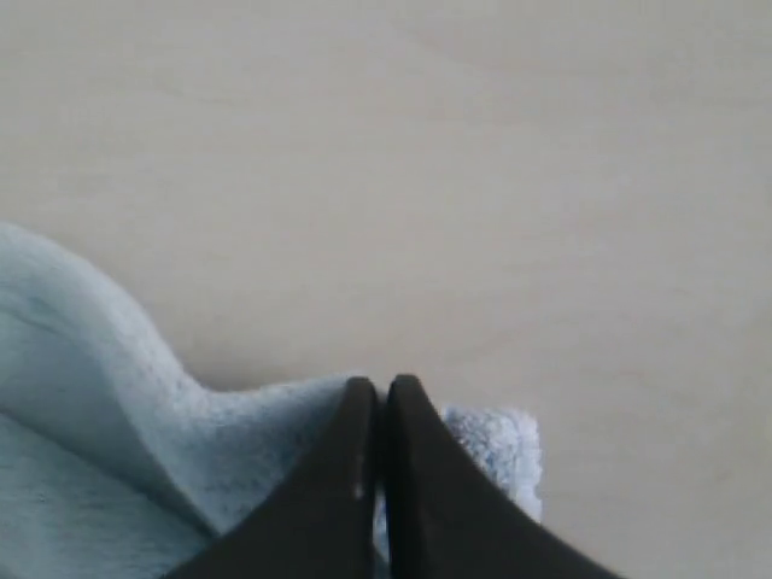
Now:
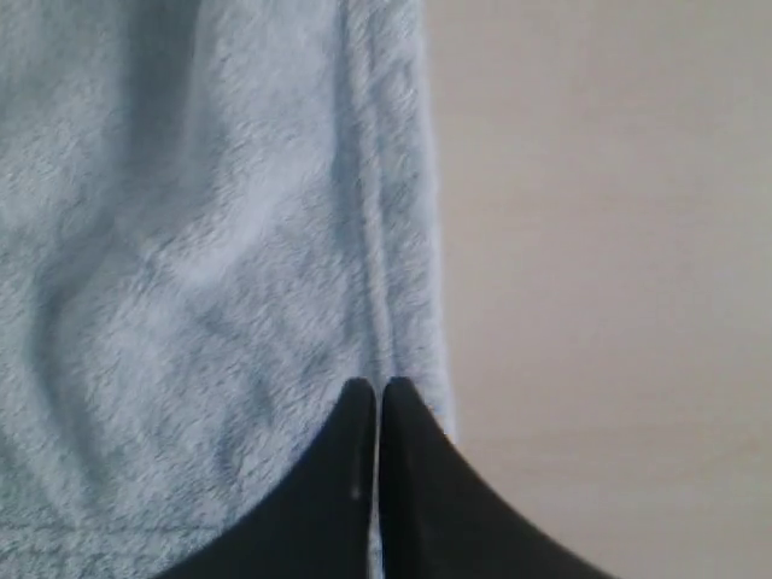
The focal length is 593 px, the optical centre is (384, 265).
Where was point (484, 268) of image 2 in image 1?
out of view
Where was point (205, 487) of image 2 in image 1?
out of view
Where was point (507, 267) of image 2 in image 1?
out of view
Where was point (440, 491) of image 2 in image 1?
on the gripper
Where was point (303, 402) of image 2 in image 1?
out of view
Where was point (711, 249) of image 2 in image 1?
out of view
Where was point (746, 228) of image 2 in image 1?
out of view
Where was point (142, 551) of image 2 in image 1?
out of view
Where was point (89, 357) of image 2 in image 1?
out of view
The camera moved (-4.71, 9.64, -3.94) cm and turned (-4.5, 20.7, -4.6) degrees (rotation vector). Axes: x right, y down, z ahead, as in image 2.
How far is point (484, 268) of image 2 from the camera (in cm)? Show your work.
Match in image 1: out of view, so can't triangulate
Depth by eye ≈ 19.4 cm
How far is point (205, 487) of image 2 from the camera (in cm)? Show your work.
Match in image 1: out of view, so can't triangulate
Depth by eye ≈ 17.9 cm
